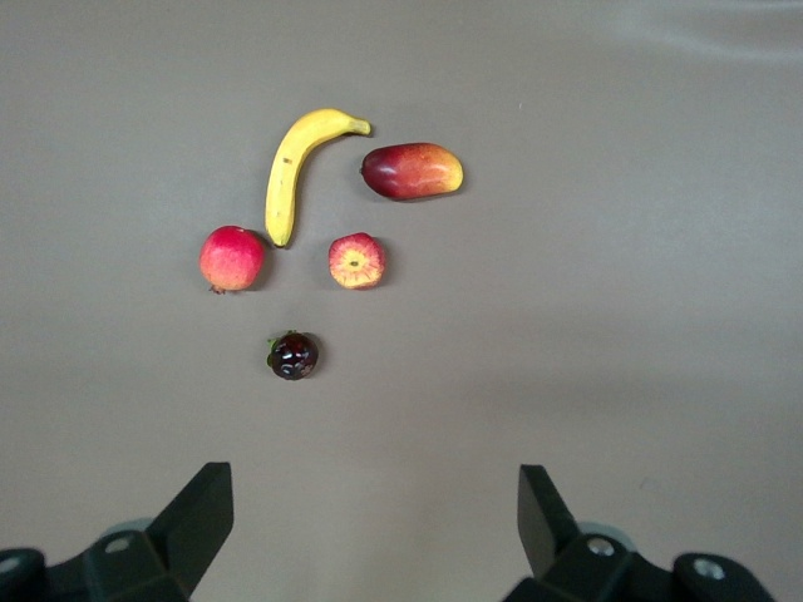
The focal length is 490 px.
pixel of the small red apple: (358, 262)
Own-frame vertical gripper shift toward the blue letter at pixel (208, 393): Not in view
